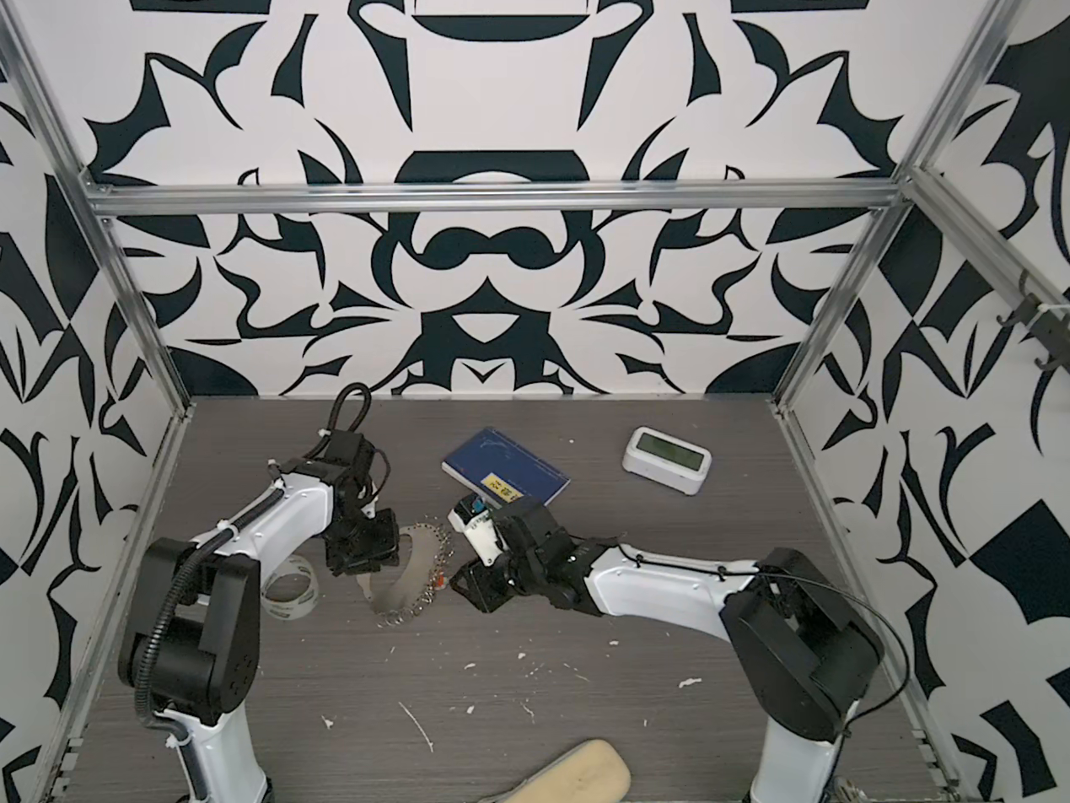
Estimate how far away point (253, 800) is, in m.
0.643
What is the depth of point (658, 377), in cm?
124.8
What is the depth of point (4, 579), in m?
0.801
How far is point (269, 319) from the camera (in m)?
1.140
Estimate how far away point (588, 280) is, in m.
1.083
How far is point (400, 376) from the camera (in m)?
1.234
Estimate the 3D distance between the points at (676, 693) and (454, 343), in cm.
68.6
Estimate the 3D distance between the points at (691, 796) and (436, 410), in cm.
76.3
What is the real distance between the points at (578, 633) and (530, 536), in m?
0.278
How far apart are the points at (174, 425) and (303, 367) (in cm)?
28.6
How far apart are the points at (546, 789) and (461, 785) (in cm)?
10.9
